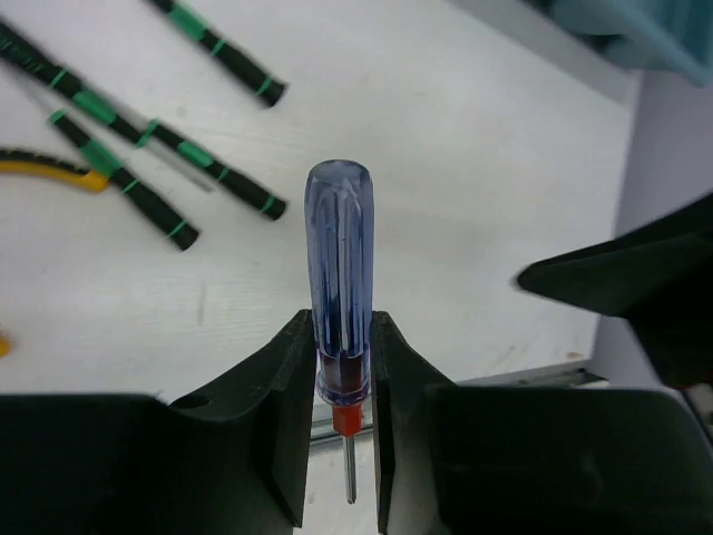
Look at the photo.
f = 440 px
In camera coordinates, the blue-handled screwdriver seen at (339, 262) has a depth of 0.115 m.
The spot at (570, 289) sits 0.188 m from the camera.
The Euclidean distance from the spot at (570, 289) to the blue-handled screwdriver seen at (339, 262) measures 0.122 m.
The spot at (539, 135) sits 0.487 m from the camera.
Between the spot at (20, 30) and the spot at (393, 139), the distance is 0.249 m.
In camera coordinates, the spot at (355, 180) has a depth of 0.108 m.
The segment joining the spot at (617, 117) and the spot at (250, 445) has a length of 0.683 m.
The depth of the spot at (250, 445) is 0.067 m.
